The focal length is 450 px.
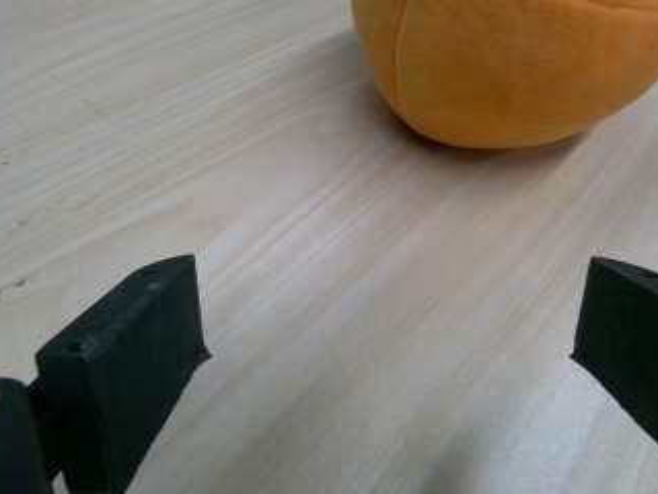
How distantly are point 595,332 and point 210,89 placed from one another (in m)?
0.190

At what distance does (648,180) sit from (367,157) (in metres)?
0.128

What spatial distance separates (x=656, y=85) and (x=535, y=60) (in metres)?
0.166

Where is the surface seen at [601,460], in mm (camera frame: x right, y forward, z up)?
(77, 122, -60)

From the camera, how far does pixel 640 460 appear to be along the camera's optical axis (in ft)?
0.400

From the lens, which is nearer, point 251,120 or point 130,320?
point 130,320

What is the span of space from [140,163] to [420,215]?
0.370 feet

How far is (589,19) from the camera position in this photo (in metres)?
0.124

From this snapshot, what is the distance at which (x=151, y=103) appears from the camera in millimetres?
205

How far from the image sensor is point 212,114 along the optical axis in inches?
7.97

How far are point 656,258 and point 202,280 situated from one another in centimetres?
17.0

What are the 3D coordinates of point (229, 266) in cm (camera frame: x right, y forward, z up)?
(-3.4, 15.4, -0.7)

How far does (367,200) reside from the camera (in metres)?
0.176

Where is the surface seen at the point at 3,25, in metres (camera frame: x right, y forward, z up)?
(-0.166, 0.235, 0.113)

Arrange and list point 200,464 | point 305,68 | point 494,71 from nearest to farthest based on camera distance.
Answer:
point 200,464
point 494,71
point 305,68

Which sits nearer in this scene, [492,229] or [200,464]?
[200,464]

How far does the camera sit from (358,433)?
0.124 m

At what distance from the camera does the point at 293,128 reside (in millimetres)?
199

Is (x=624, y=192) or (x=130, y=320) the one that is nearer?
(x=130, y=320)

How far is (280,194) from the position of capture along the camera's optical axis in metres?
0.175

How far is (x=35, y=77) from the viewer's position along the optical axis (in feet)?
0.692

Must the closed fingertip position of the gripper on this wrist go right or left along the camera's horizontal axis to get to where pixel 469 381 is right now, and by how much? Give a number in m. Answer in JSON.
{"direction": "right", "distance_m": 0.028}

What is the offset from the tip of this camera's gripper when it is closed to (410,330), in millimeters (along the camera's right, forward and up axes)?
(12, 31, -19)

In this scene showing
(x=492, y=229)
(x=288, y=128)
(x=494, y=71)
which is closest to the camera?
(x=494, y=71)

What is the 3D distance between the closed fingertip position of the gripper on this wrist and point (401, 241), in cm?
5.4

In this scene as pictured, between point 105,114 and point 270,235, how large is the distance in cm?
9.9

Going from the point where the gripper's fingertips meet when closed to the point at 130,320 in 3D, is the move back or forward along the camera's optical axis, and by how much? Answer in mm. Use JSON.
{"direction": "back", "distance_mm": 42}
